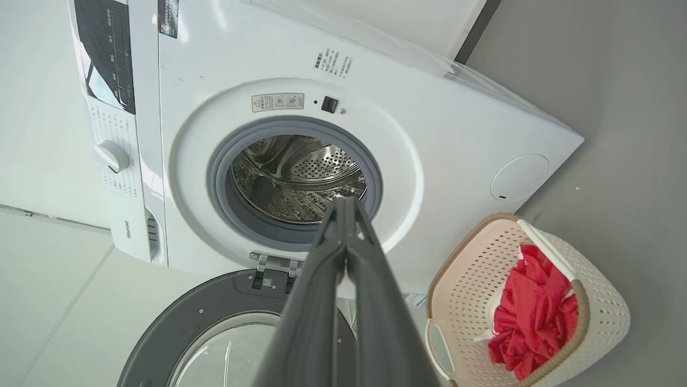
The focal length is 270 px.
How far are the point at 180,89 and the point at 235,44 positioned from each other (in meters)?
0.114

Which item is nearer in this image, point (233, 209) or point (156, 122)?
point (156, 122)

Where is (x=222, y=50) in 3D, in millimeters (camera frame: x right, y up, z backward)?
(-159, 189, -355)

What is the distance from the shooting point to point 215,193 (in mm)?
525

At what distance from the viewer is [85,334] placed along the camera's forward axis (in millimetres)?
1033

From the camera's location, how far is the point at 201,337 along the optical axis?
51.8cm

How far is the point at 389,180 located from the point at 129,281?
138.8 cm

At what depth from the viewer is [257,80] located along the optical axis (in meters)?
0.384

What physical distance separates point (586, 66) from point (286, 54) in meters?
0.598

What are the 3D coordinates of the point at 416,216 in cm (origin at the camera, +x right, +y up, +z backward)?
(15.9, -5.4, -55.7)

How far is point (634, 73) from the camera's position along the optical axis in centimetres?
43.0

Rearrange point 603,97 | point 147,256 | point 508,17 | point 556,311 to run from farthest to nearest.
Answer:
point 508,17 > point 147,256 > point 603,97 > point 556,311

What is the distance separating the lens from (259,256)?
2.128 feet

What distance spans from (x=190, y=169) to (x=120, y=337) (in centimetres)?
108.5

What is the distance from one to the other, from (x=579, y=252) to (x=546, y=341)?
0.154 meters

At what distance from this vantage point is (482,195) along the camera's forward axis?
1.743ft

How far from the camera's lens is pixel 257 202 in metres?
0.662

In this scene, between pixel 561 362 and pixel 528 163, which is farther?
pixel 528 163

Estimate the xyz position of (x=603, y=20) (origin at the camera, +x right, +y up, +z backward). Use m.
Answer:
(0.525, 0.338, -0.497)

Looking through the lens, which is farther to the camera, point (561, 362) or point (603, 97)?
point (603, 97)

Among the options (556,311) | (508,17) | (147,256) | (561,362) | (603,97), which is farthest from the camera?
(508,17)

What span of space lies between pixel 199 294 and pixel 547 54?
3.138 feet

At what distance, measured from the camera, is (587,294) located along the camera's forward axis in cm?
31.0
